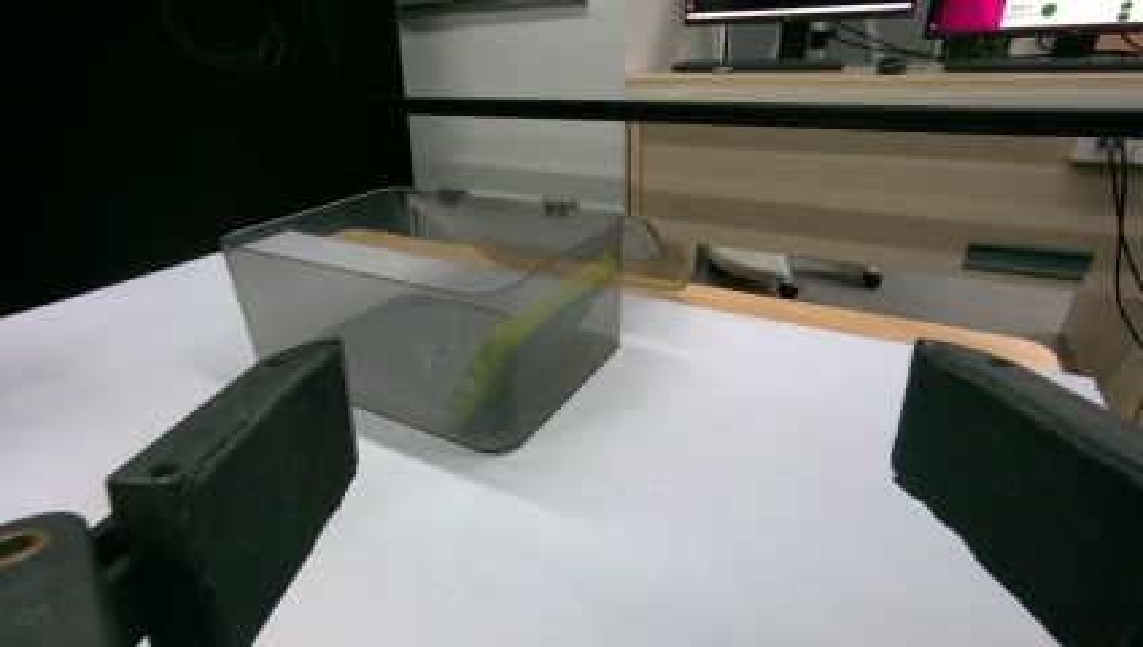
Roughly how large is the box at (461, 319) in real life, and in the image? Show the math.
Actual span ≈ 25.2 cm
Endpoints: (241, 301), (617, 333)
Span in the image = √((617 - 241)² + (333 - 301)²) = 377 px
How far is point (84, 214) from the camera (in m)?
1.243
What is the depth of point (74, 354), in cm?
45.3
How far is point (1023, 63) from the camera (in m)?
1.257
